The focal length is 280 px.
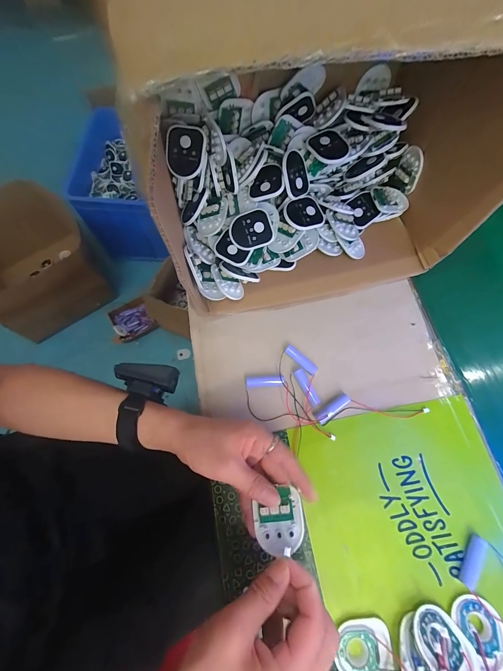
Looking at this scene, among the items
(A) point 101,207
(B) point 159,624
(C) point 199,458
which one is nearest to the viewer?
(C) point 199,458

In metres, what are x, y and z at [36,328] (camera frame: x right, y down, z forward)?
(-0.867, -0.029, 1.113)

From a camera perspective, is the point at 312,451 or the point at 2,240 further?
the point at 2,240

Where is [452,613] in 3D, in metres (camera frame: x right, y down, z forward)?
(0.208, 0.288, 0.285)

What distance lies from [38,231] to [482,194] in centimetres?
150.1

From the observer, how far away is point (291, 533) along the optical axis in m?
0.263

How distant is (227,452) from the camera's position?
27.1 cm

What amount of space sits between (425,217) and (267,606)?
484 mm

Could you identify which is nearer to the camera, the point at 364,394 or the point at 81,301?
the point at 364,394

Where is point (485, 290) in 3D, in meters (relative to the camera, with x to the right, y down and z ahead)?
(0.550, -0.105, 0.650)

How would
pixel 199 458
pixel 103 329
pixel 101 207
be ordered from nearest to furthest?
1. pixel 199 458
2. pixel 101 207
3. pixel 103 329

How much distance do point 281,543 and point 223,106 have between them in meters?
0.504

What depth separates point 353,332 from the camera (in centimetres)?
39.5

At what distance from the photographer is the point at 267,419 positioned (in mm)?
351

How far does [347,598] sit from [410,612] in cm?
6.6

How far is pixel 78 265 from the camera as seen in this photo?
1050 mm

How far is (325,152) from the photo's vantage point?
1.196ft

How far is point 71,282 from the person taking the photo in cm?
107.7

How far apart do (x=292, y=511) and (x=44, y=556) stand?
1.019 ft

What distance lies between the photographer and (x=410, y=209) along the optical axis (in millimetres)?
413

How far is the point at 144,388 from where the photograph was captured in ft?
1.045

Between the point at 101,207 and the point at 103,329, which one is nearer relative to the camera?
the point at 101,207

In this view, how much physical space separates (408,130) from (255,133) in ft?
0.683
